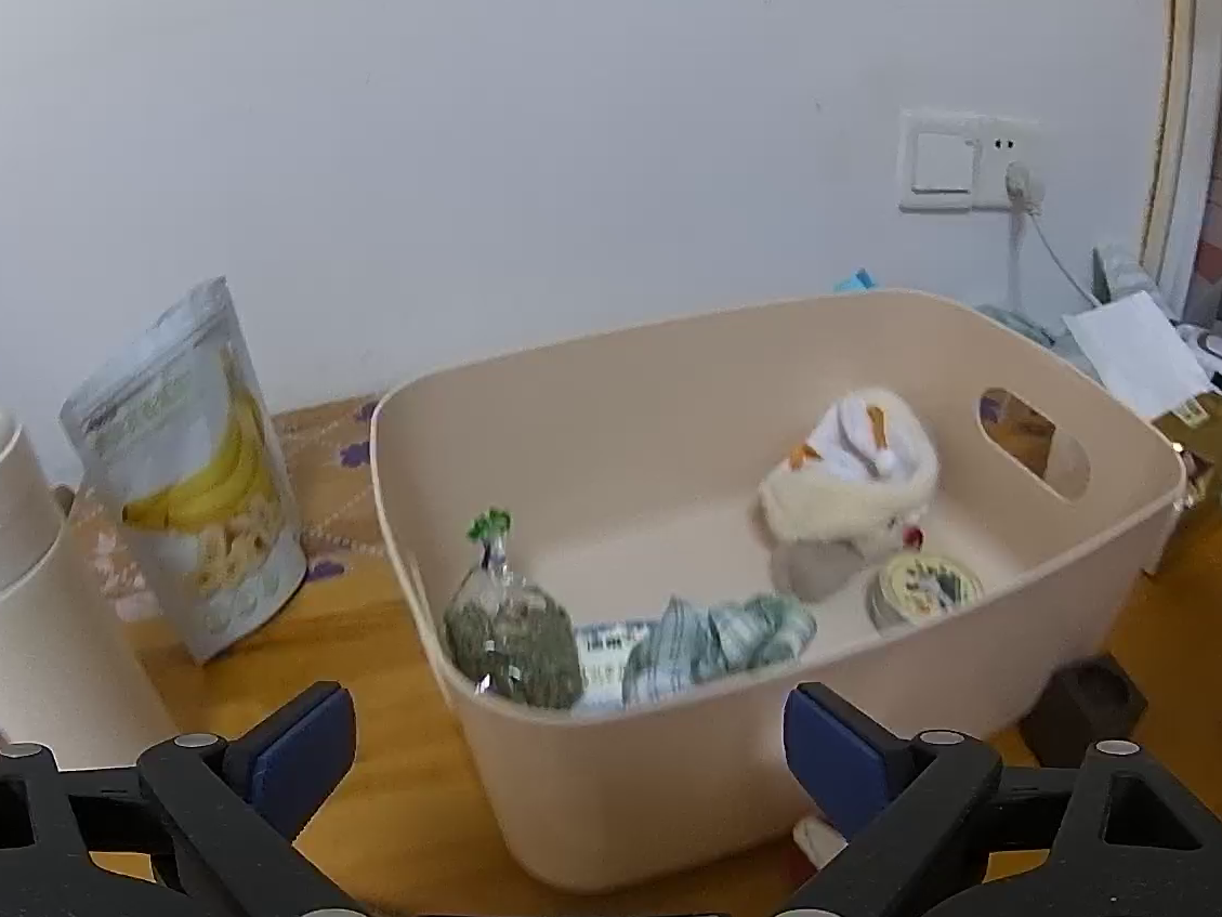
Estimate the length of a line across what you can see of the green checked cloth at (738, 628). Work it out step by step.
True span ≈ 7.3 cm
Opposite edges: (626, 662), (806, 609)
Apparent span = √((806 − 626)² + (662 − 609)²) = 188 px
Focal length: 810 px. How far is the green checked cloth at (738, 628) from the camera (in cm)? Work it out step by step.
Depth = focal length × true span / apparent span = 810 × 7.3 / 188 = 31.5 cm
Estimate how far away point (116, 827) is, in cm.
8.4
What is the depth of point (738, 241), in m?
0.604
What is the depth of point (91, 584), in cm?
24.9
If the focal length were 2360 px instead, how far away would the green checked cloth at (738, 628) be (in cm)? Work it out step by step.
Depth = focal length × true span / apparent span = 2360 × 7.3 / 188 = 91.6 cm
